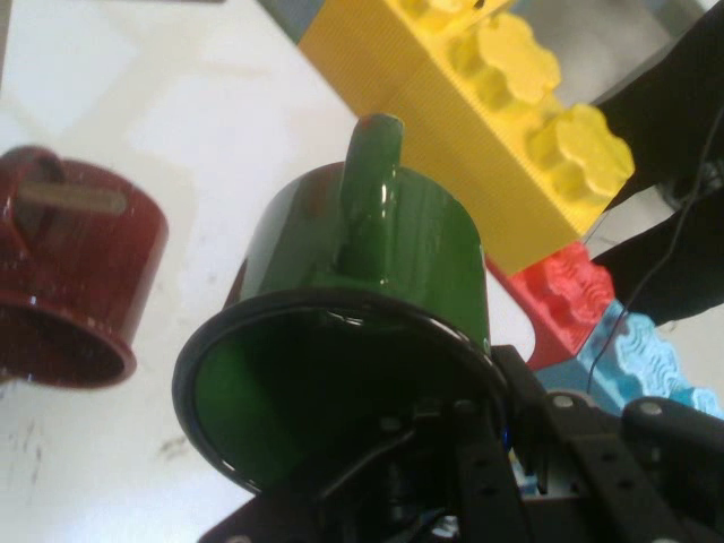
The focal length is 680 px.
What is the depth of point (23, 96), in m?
0.466
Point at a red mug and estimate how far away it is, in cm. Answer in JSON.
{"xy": [84, 236], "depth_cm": 31.9}
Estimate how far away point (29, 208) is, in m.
0.300
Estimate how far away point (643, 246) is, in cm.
114.9
